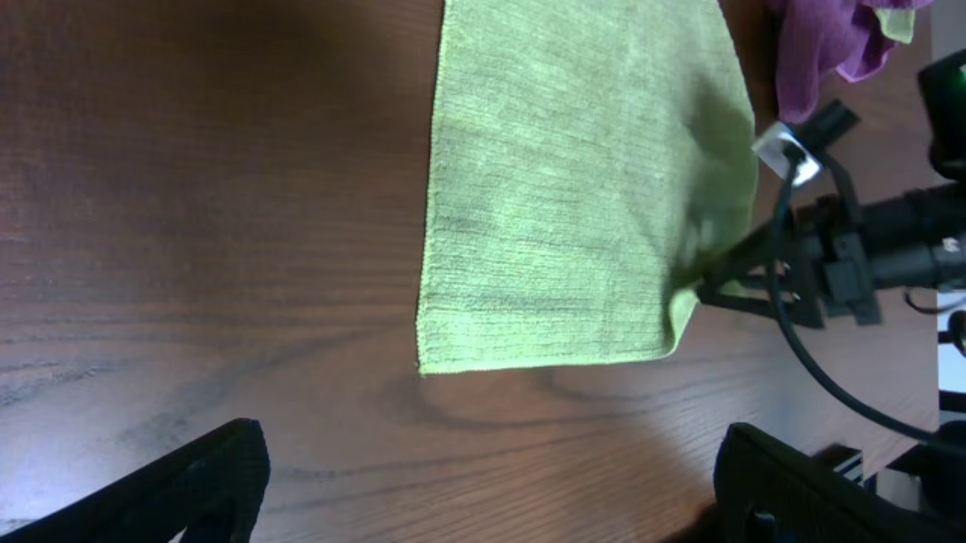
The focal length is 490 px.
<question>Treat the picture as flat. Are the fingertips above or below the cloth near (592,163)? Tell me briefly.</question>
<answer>In the picture, the fingertips are below the cloth near (592,163).</answer>
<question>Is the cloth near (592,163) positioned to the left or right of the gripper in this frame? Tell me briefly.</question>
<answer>From what I can see, right.</answer>
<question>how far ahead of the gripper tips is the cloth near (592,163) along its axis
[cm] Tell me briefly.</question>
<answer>Approximately 27.5 cm.</answer>
